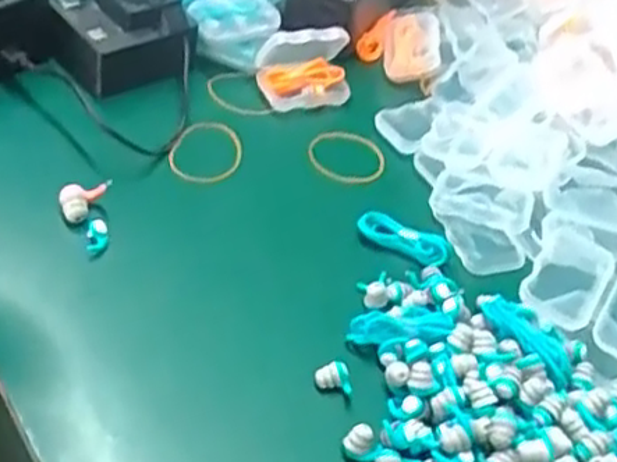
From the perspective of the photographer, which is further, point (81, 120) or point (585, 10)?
point (585, 10)

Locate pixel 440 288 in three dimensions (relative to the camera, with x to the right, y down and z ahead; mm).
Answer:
(65, 28, 422)

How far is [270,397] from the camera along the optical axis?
38.2cm

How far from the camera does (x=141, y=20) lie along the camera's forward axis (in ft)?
1.639

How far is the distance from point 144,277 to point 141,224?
0.036m

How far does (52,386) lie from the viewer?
363mm

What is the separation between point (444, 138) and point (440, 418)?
0.641 feet

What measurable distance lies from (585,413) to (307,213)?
17.8 cm

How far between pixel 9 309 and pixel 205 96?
187 millimetres

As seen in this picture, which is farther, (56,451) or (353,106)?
(353,106)

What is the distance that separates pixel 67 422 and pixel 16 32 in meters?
0.237

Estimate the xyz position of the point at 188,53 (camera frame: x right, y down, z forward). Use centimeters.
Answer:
(-7.3, -10.8, 52.1)

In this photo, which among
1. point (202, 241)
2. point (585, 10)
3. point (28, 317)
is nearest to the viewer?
point (28, 317)

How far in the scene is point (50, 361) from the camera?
1.223 feet

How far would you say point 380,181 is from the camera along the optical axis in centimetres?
49.6

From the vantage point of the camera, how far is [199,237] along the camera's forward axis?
1.452 ft

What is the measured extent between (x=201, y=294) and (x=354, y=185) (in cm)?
12.1

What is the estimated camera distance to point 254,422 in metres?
0.371

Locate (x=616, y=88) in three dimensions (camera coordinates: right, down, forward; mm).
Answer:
(195, -90, 548)

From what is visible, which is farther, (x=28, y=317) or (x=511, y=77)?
(x=511, y=77)

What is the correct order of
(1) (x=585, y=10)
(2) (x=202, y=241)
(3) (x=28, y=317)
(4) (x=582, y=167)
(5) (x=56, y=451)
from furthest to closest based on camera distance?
(1) (x=585, y=10), (4) (x=582, y=167), (2) (x=202, y=241), (3) (x=28, y=317), (5) (x=56, y=451)

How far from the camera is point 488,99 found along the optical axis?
0.545 metres

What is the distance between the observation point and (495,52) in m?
0.566
